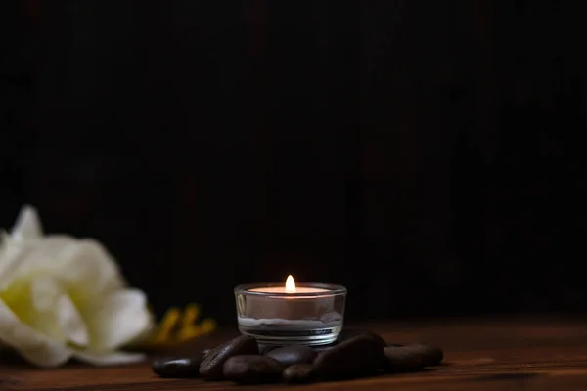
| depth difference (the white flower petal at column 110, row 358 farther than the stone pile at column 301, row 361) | 0.13 m |
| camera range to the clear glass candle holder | 0.62 m |
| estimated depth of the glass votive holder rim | 0.68 m |
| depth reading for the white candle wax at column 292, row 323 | 0.63 m |
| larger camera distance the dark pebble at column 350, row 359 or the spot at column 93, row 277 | the spot at column 93, row 277 |
